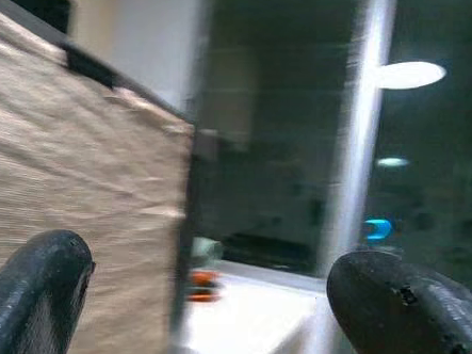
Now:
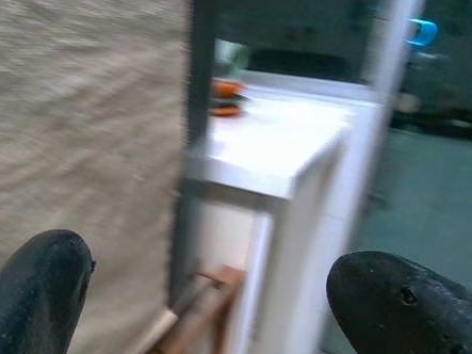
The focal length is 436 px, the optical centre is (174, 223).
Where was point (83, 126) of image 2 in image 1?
[94, 338]
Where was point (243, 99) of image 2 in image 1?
[216, 286]
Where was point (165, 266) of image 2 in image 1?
out of view
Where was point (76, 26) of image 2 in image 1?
[99, 273]
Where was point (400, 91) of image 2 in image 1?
hidden
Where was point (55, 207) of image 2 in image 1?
out of view
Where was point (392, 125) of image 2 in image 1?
hidden
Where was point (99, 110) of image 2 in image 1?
[106, 325]
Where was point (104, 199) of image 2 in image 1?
out of view
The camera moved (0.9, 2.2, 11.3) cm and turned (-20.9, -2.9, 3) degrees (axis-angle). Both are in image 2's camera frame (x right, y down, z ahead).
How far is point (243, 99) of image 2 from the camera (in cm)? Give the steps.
Match in image 1: (216, 286)
Lens distortion: small
Without the rotation = (216, 286) rotated by (20.9, 2.9, -3) degrees = (239, 122)
Shift in y = 122 - 99 = 23 px
Pixels from centre = 122 - 223 = -101 px
Depth = (focal length · move down - pixels from centre · move ahead) / shift = (436 · 2.2 - (-101) · 11.3) / 23 = (959.2 - (-1141.3)) / 23 = 2100.5 / 23 = 91.3 cm
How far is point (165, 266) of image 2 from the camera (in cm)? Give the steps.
Match in image 1: out of view, so can't triangulate
Depth by eye ≈ 41.9 cm
